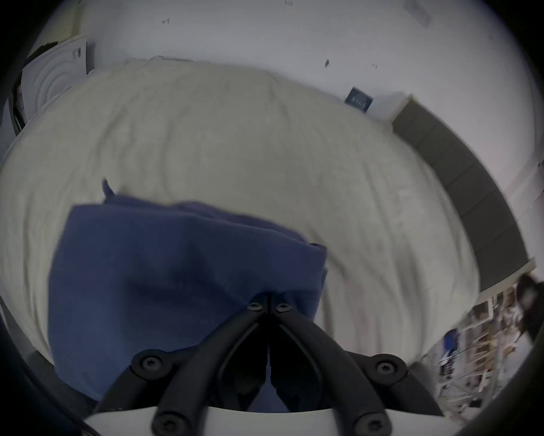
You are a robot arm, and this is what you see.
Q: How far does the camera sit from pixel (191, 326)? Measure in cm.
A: 10.3 cm
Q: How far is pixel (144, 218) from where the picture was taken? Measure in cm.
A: 11.9 cm
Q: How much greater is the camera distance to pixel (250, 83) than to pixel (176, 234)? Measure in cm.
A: 27.2 cm
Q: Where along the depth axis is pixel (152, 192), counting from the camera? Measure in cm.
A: 14.0 cm
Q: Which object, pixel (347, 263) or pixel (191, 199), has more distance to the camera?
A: Pixel (347, 263)
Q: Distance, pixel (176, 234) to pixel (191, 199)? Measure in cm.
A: 4.3 cm
